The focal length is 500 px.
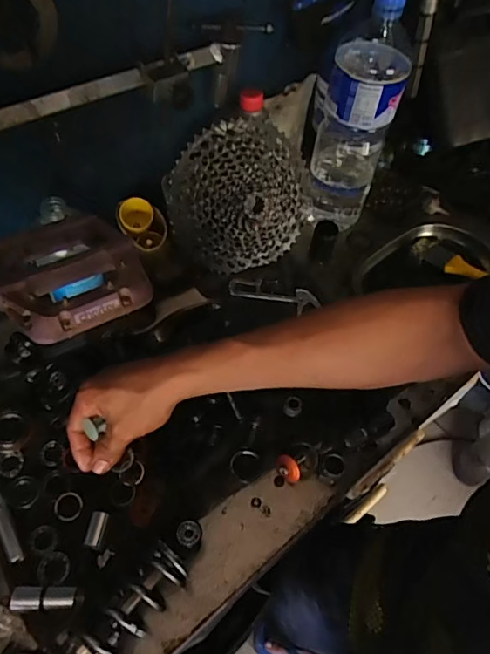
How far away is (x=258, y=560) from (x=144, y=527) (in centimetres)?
11.7

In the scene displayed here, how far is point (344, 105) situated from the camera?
588 mm

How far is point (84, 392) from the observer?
457 mm

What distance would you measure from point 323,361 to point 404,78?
362mm

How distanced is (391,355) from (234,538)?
0.243 meters

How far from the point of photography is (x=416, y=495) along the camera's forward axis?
4.640 ft

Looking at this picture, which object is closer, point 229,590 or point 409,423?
point 229,590

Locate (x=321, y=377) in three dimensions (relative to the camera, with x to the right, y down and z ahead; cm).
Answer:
(6.7, 4.4, 44.2)

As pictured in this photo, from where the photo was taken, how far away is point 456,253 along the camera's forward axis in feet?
2.368

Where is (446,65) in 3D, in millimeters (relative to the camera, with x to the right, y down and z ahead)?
(303, -394, 752)

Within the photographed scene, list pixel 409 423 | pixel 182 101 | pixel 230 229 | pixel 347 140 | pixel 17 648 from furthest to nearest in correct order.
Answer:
pixel 347 140 → pixel 230 229 → pixel 409 423 → pixel 182 101 → pixel 17 648

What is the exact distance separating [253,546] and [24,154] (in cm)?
45.4

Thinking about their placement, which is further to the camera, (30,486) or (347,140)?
(347,140)

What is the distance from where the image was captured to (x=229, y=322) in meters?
0.622

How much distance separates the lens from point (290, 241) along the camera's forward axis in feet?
2.325

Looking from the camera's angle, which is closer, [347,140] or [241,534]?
[241,534]

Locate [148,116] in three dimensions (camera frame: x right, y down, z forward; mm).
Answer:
(-113, -246, 576)

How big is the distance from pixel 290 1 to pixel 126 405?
1.596ft

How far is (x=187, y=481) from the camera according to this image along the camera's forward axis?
1.721 feet

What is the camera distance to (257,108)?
24.90 inches

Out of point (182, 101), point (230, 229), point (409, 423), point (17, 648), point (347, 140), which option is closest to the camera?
point (17, 648)

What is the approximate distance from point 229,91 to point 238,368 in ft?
1.179

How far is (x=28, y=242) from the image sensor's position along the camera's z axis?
0.365 metres
